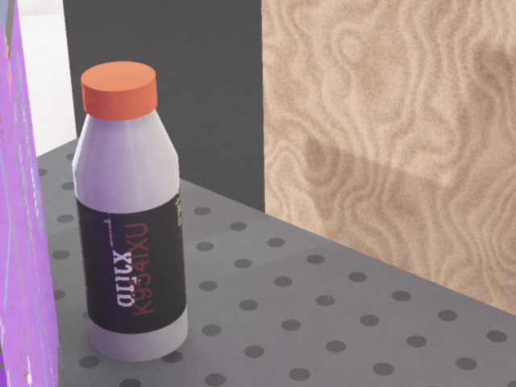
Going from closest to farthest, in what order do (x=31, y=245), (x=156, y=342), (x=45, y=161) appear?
1. (x=31, y=245)
2. (x=156, y=342)
3. (x=45, y=161)

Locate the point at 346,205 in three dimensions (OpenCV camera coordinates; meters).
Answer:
(0.064, 0.009, 0.857)

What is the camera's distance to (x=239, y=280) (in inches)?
22.69

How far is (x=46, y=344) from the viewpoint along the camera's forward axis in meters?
0.42

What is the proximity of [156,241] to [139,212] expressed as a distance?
0.02 meters

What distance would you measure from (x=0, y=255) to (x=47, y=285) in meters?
0.17

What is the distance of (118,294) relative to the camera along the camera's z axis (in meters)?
0.50

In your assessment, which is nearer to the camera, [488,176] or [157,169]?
[157,169]

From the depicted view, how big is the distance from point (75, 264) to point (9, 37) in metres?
0.23

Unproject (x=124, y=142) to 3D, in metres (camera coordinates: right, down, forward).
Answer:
(-0.054, -0.021, 0.475)

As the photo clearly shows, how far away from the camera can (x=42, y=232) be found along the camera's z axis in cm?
45.2

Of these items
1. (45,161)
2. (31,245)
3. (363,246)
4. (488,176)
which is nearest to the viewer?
(31,245)

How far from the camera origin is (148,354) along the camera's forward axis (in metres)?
0.52

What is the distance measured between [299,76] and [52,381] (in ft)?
1.46

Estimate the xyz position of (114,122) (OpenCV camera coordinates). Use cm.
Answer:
(-5.8, -2.9, 47.4)

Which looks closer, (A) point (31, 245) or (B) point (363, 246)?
(A) point (31, 245)

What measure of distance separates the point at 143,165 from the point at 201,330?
3.88 inches

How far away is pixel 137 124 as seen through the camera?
476mm

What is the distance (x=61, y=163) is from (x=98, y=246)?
20.3 cm

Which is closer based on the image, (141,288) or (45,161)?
(141,288)

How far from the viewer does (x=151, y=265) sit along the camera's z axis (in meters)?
0.50

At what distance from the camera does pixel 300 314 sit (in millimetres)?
550

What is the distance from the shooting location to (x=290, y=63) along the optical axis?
838mm
